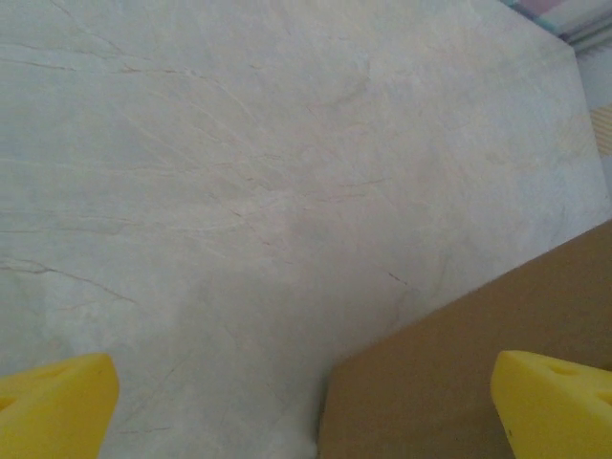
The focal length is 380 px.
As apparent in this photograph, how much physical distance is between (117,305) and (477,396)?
117 mm

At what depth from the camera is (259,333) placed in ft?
0.528

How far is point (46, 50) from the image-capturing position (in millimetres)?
127

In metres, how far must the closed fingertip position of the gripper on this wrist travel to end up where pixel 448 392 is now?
0.052

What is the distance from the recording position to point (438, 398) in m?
0.117

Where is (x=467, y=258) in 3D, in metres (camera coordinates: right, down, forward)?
(0.125, 0.021, 0.282)

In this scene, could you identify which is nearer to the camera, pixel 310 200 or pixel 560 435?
pixel 560 435

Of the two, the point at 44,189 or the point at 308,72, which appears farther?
the point at 308,72

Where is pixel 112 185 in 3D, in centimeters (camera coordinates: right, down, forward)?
(-6.7, -1.6, 13.3)

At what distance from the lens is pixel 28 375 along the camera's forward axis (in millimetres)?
77

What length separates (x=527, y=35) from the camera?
47.1 cm

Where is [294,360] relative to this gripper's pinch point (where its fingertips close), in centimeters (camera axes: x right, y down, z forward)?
(-0.4, 2.4, 7.7)

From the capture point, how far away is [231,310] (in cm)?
15.5

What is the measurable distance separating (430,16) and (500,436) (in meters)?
0.322

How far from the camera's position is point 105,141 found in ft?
0.441

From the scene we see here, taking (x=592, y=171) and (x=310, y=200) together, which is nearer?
(x=310, y=200)

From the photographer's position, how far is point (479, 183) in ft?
1.038

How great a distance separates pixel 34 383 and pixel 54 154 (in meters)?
0.080

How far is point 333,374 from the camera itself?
179mm

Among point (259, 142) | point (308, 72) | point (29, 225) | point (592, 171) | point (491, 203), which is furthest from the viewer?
point (592, 171)

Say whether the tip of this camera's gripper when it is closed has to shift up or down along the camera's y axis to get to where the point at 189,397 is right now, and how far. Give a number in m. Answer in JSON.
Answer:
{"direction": "down", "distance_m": 0.027}

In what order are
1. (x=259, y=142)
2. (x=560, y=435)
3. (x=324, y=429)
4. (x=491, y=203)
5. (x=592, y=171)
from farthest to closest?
(x=592, y=171)
(x=491, y=203)
(x=259, y=142)
(x=324, y=429)
(x=560, y=435)

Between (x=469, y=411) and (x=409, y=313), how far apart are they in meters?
0.126

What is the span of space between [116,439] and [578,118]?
27.20 inches

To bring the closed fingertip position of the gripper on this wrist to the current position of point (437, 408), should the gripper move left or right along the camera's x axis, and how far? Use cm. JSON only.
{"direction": "right", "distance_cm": 4.1}

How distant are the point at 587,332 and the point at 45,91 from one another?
0.582 feet

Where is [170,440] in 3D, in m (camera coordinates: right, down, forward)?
(-0.046, 0.074, 0.132)
